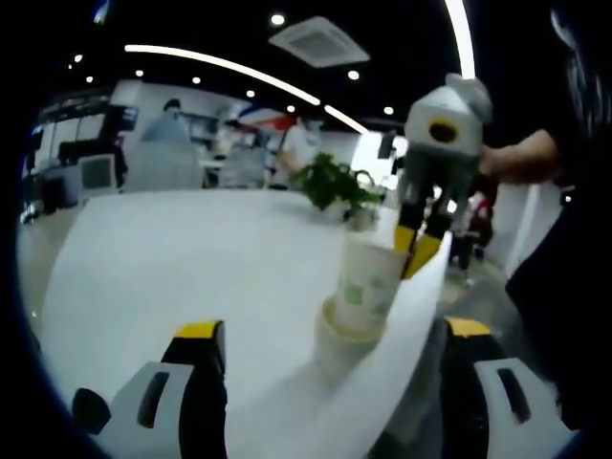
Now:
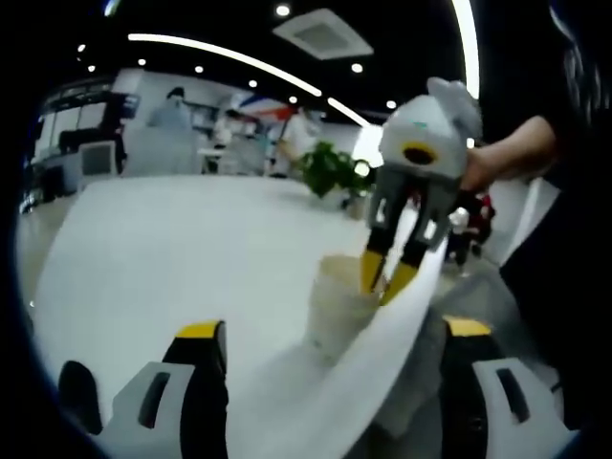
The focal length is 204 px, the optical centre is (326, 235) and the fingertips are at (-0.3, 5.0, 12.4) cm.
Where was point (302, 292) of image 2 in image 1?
[307, 310]
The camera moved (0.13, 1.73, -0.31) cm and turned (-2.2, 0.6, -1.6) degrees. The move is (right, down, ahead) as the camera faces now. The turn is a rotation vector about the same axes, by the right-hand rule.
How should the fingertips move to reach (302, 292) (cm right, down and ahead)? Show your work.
Same point in image 1: (307, 310)
Lens distortion: small
Without the rotation = (307, 310) rotated by (2.2, -0.6, 1.6) degrees = (303, 301)
Parallax in y = 301 - 292 = 9 px, too small to triangulate
Estimated depth ≈ 34.0 cm
Right of the camera ≈ -4.1 cm
Down from the camera ≈ 9.8 cm
From the fingertips = (right, down, depth) - fingertips = (-4.1, 9.8, 34.0) - (-0.3, 5.0, 12.4) = (-3.8, 4.8, 21.6) cm
Between the fingers? no
